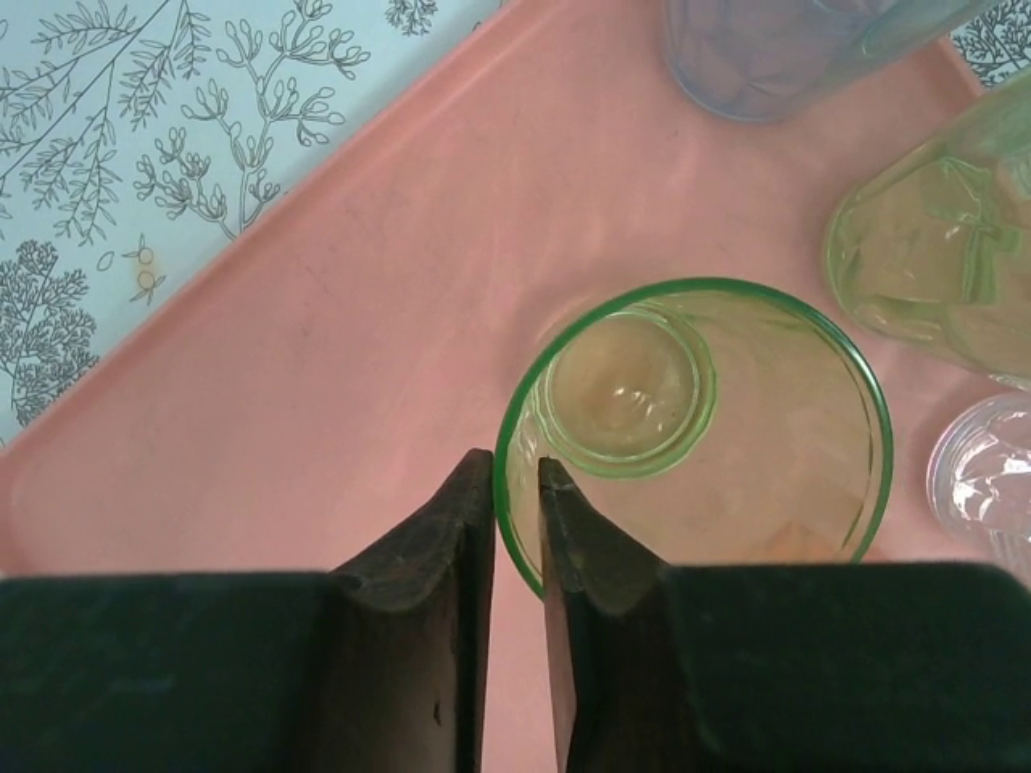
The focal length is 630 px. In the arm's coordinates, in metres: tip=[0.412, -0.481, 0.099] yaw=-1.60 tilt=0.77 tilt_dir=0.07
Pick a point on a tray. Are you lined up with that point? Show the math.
Tray: pixel (310, 387)
Where the gripper would land if lowered vertically: (538, 417)
Offset right in the picture ~ -0.084 m
Offset up in the picture ~ 0.011 m
Picture right, in the arm's axes = (cos(yaw), sin(yaw)) = (cos(-1.60), sin(-1.60)) = (-0.029, -1.000)
Picture up, in the arm's axes = (-sin(yaw), cos(yaw)) = (1.000, -0.029)
Move = offset right * picture right + offset up * picture up = -0.084 * (-0.029, -1.000) + 0.011 * (1.000, -0.029) = (0.013, 0.084) m
New position = tip + move = (0.412, -0.481) + (0.013, 0.084) = (0.425, -0.397) m
Length of the move = sqrt(0.013**2 + 0.084**2) = 0.085 m
Lined up (within 0.02 m)? 0.085 >= 0.02, so no
